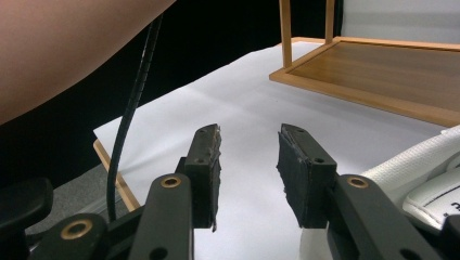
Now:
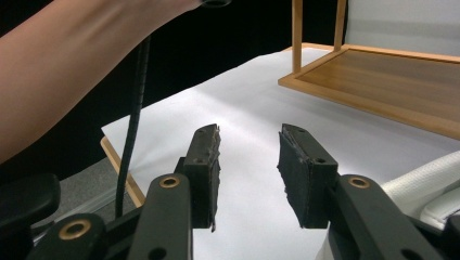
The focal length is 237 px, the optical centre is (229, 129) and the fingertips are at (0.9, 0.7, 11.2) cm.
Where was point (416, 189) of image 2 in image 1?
[394, 177]
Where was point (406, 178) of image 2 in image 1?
[384, 166]
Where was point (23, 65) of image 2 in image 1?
out of view
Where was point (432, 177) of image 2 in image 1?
[409, 163]
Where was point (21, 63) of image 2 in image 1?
out of view
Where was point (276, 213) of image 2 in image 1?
[275, 213]
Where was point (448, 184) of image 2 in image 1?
[429, 170]
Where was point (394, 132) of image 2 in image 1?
[384, 122]
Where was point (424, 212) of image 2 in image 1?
[406, 201]
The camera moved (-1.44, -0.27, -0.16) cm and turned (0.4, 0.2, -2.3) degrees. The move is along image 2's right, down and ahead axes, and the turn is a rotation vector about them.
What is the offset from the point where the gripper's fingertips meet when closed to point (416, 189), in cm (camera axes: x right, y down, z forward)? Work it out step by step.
Match in image 1: (394, 177)
Lens distortion: small
Corrected for the turn = (394, 177) rotated by (-0.4, -0.2, 2.3) degrees = (391, 185)
Shift in x = 391 − 416 = -25 px
Pixels from centre = 391 − 229 = 162 px
Depth = (focal length × move right − pixels from centre × move ahead) ÷ shift = (237 × (-1.44) − 162 × (-0.16)) ÷ (-25) = (-341.28 − (-25.92)) ÷ (-25) = -315.36 ÷ (-25) = 12.6 cm
Right of the camera = (x − centre x) × depth ÷ focal length = (416 − 229) × 12.6 ÷ 237 = 9.9 cm
Down from the camera = (y − centre y) × depth ÷ focal length = (189 − 129) × 12.6 ÷ 237 = 3.2 cm
From the fingertips = (right, down, depth) − fingertips = (9.9, 3.2, 12.6) − (0.9, 0.7, 11.2) = (9.0, 2.5, 1.4) cm
Is that point where the fingertips would close? no
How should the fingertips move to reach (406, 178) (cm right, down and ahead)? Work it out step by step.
Match in image 1: (384, 166)
Lens distortion: small
Corrected for the turn = (384, 166) rotated by (-0.4, -0.2, 2.3) degrees = (381, 174)
Shift in x = 381 − 406 = -25 px
Pixels from centre = 381 − 229 = 152 px
Depth = (focal length × move right − pixels from centre × move ahead) ÷ shift = (237 × (-1.44) − 152 × (-0.16)) ÷ (-25) = (-341.28 − (-24.32)) ÷ (-25) = -316.96 ÷ (-25) = 12.7 cm
Right of the camera = (x − centre x) × depth ÷ focal length = (406 − 229) × 12.7 ÷ 237 = 9.5 cm
Down from the camera = (y − centre y) × depth ÷ focal length = (178 − 129) × 12.7 ÷ 237 = 2.6 cm
From the fingertips = (right, down, depth) − fingertips = (9.5, 2.6, 12.7) − (0.9, 0.7, 11.2) = (8.6, 1.9, 1.5) cm
Is that point where the fingertips would close? no
